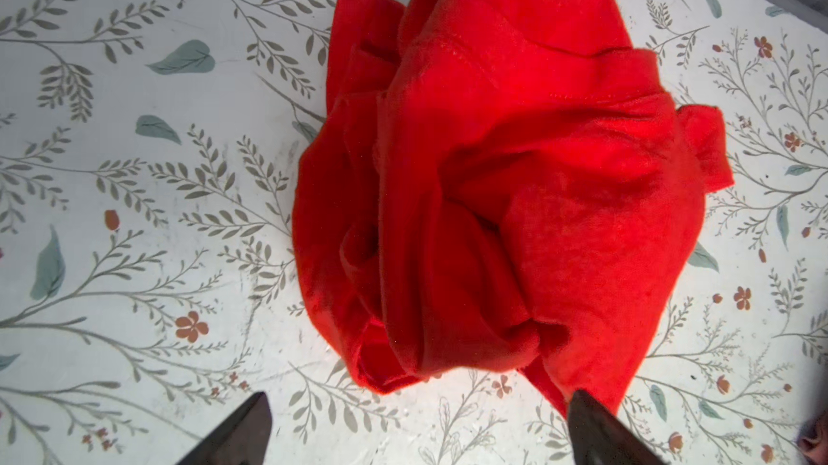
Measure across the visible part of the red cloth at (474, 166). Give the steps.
True size ≈ 18.5 cm
Edges: (307, 149), (711, 191)
Size in pixels = sqrt((711 - 307)^2 + (191 - 149)^2) = 406 px
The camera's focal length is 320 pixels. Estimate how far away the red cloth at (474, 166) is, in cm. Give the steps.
Distance from the camera = focal length * true size / size in pixels = 320 * 18.5 / 406 = 14.6 cm
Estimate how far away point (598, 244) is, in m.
0.118
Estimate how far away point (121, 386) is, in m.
0.156
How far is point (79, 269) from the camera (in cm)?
15.7
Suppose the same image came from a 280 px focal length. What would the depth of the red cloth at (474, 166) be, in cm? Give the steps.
Distance from the camera = focal length * true size / size in pixels = 280 * 18.5 / 406 = 12.8 cm
